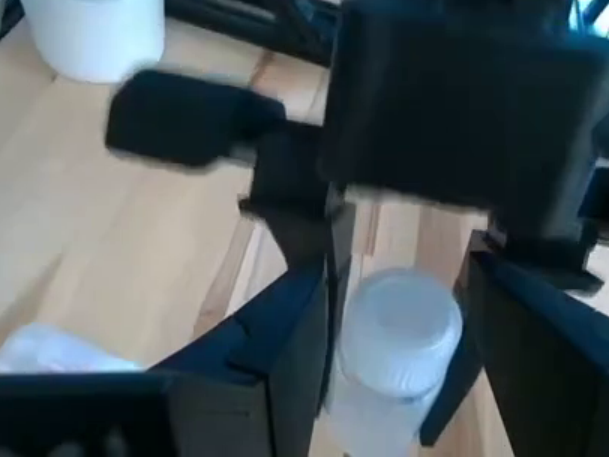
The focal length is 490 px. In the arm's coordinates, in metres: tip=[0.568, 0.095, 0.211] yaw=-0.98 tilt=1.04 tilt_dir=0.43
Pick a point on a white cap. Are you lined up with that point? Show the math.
White cap: at (353, 352)
Where the gripper would land if it went straight down: (406, 271)
Offset right in the image ≈ -0.004 m
Offset up in the image ≈ -0.007 m
Image right, in the arm's axes = (cos(yaw), sin(yaw)) = (cos(-0.98), sin(-0.98)) = (0.557, -0.830)
Image up, in the arm's axes = (-sin(yaw), cos(yaw)) = (0.830, 0.557)
Move = offset right × image right + offset up × image up = -0.004 × (0.557, -0.830) + (-0.007) × (0.830, 0.557) = (-0.008, -0.001) m
New position = tip + move = (0.568, 0.095) + (-0.008, -0.001) = (0.560, 0.094) m
Length of the move = √((-0.008)² + (-0.001)²) = 0.008 m
Lined up (within 0.02 m)? 0.008 < 0.02, so yes
